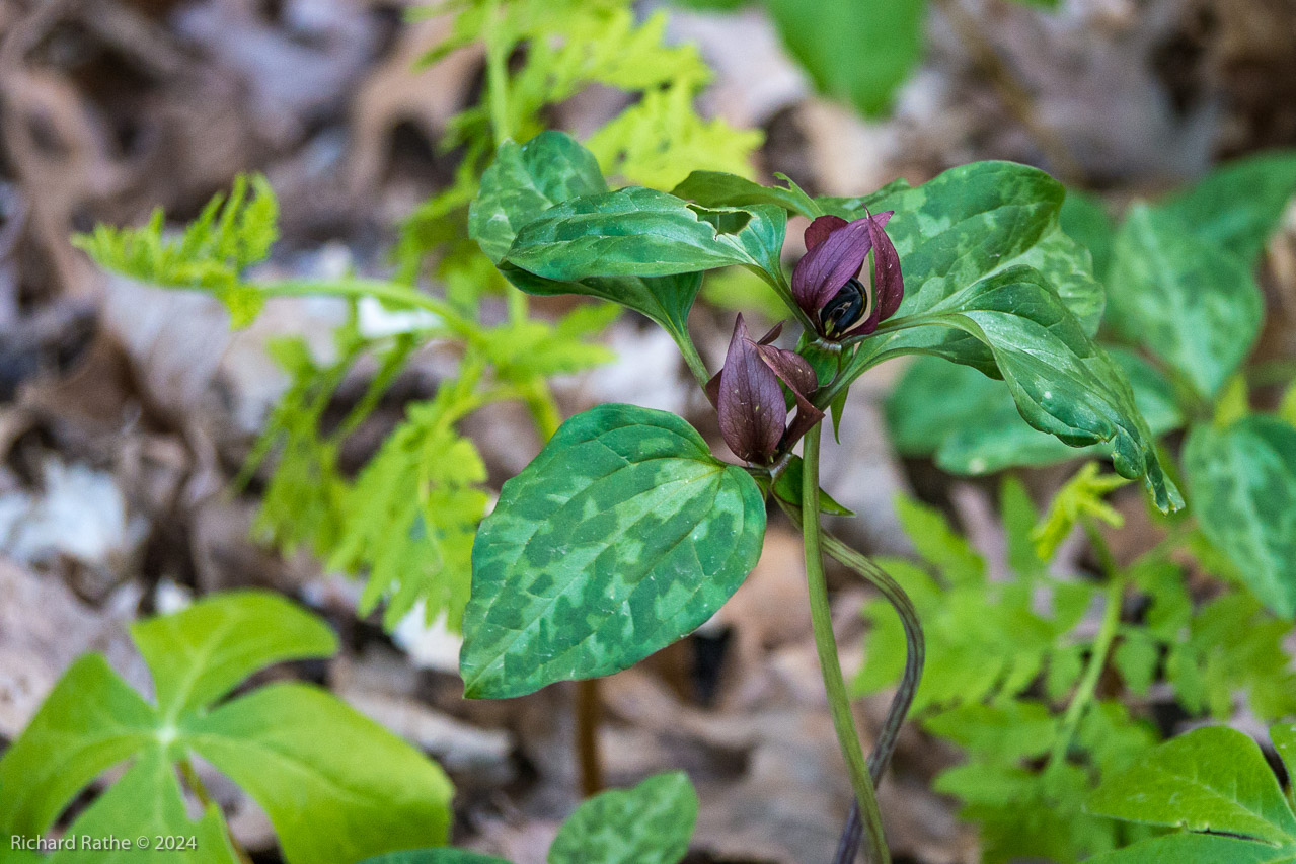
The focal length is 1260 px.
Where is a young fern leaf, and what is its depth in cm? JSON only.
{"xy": [200, 247], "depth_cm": 42.1}
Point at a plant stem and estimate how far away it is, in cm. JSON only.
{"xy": [1096, 651], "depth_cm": 46.4}
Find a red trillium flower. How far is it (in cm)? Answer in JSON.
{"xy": [762, 395], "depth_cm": 30.8}
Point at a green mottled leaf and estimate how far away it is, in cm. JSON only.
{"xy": [605, 552], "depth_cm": 29.8}
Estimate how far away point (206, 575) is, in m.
0.678
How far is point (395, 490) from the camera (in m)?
0.451
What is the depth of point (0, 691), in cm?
55.9
